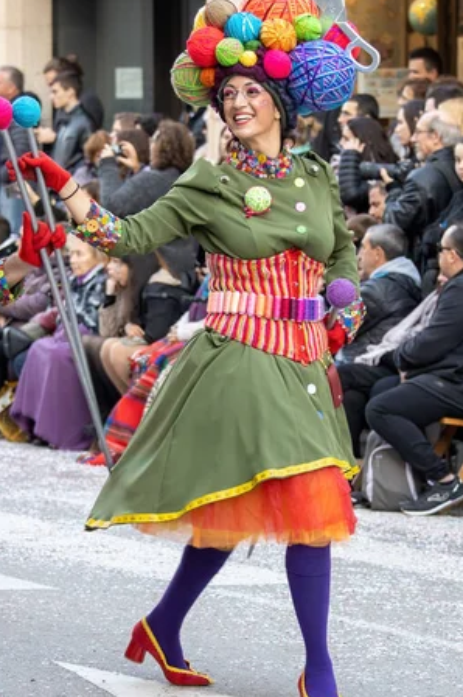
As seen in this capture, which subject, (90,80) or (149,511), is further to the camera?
(90,80)

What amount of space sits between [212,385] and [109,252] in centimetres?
48

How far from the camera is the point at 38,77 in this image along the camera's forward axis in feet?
63.9

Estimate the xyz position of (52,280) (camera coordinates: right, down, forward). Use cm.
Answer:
(-51, -19, 580)

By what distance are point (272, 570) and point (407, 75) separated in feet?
24.5

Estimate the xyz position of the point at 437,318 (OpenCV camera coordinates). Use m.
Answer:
(1.01, -0.15, 10.14)

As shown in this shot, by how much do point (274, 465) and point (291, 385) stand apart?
29 cm

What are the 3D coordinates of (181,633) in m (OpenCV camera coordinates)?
(-0.17, 0.98, 7.02)

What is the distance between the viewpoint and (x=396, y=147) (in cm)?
1271

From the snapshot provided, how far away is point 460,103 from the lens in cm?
1168

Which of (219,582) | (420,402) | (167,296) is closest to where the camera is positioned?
(219,582)

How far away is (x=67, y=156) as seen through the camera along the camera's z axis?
50.5 feet

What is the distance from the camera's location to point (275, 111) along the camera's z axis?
6.09 meters

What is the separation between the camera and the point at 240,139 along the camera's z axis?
6062 millimetres

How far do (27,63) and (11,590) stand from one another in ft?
40.3

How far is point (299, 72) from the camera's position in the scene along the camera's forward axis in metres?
6.07

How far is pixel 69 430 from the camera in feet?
41.1

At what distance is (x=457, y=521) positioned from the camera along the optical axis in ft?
32.5

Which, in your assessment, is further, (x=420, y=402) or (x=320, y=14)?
(x=420, y=402)

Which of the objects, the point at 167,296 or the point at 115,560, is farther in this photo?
the point at 167,296

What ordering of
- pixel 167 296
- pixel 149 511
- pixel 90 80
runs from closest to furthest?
pixel 149 511 < pixel 167 296 < pixel 90 80

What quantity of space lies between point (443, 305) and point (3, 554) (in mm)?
2684

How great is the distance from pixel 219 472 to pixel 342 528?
382mm
